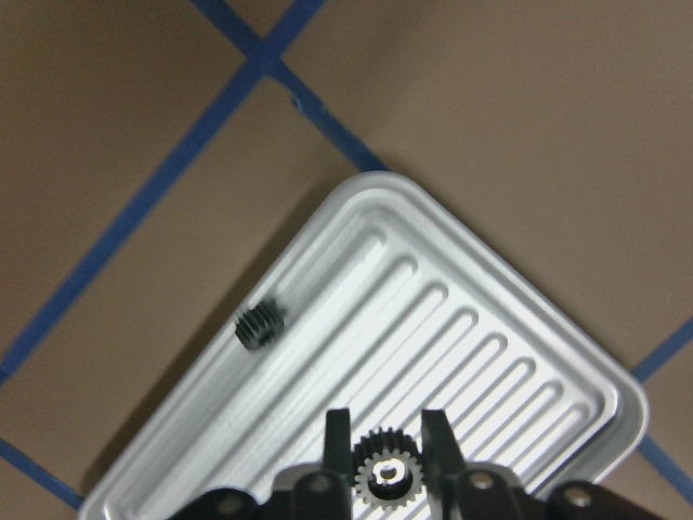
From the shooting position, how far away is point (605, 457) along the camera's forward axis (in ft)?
0.85

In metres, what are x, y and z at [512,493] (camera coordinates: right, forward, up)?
(0.035, 0.110, -0.052)

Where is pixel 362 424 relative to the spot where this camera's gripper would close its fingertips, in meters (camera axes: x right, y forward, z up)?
(-0.006, 0.100, -0.027)

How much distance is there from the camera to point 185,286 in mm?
243

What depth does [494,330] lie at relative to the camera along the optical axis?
0.811 ft

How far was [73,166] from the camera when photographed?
228 mm

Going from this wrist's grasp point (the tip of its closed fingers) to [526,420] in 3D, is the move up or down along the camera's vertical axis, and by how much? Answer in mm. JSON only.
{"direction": "down", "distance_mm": 25}

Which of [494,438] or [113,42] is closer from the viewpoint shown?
[113,42]

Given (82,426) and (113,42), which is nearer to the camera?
(113,42)

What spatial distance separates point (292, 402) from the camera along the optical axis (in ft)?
0.84

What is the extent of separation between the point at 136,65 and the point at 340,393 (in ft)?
0.59

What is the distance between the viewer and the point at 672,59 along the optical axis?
218 mm

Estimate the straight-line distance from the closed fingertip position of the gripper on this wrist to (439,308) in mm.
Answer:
96

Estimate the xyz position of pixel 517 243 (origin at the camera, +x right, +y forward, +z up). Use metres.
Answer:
(0.078, 0.238, 0.006)

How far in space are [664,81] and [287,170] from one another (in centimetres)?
17.3

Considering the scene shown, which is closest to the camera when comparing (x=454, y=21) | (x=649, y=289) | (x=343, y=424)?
(x=343, y=424)

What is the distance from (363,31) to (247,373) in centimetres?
16.9

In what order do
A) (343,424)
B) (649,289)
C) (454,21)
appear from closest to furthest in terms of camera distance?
(343,424) → (454,21) → (649,289)

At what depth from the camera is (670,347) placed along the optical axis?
25.3 cm

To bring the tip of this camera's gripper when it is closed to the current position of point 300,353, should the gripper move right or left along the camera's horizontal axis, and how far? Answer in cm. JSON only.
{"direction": "left", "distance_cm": 3.7}

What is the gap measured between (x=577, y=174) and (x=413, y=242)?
8.2cm

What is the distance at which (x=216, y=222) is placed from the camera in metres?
0.23

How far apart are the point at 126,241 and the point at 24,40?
0.10m

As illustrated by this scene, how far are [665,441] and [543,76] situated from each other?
20.2cm

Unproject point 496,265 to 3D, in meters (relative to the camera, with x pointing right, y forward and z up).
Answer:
(0.067, 0.233, -0.004)

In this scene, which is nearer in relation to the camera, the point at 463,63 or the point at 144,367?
the point at 463,63

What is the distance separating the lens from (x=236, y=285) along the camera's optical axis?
24.3 cm
